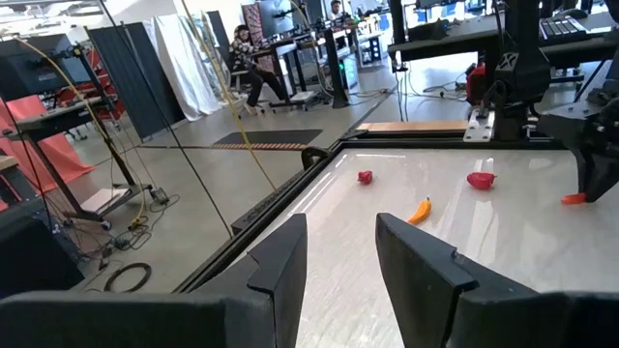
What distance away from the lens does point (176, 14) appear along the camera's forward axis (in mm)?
4519

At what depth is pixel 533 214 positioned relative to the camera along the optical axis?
0.45 m

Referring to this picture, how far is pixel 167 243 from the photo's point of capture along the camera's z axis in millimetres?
2215

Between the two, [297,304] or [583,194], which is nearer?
[297,304]

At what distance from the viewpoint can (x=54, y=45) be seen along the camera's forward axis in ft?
7.10

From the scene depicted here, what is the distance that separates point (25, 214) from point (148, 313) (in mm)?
2667

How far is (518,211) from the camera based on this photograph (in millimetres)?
462

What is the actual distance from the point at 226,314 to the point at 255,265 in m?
0.03

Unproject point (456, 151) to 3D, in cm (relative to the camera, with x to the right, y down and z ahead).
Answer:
(31.1, -5.7, 67.6)

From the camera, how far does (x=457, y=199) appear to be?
1.714 ft

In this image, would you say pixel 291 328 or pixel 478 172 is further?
pixel 478 172

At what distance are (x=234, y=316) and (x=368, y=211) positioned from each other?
531 millimetres

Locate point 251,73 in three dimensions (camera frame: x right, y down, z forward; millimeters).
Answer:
(-839, -1443, 4359)

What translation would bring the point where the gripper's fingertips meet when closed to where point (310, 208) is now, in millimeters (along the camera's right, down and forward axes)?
(-13, 41, 498)

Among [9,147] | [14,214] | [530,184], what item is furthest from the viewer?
[9,147]

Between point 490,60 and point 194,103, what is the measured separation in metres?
4.51

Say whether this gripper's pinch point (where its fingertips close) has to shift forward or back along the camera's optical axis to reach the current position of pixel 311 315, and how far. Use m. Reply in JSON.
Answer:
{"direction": "forward", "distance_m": 0.275}

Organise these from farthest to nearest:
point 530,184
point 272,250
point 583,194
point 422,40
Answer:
point 422,40 > point 530,184 > point 583,194 > point 272,250

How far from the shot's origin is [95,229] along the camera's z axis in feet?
8.75

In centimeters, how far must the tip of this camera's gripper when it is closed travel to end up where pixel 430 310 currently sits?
4.5

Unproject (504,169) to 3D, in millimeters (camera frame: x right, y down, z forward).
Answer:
(352, -14, 570)

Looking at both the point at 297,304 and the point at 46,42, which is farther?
the point at 46,42

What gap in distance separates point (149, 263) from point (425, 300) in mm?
2322

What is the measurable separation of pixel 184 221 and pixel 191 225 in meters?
0.13

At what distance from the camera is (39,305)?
0.113 ft

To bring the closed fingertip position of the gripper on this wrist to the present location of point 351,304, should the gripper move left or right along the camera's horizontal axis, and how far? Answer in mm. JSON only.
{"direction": "right", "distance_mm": 39}

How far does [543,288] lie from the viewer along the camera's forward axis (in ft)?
1.13
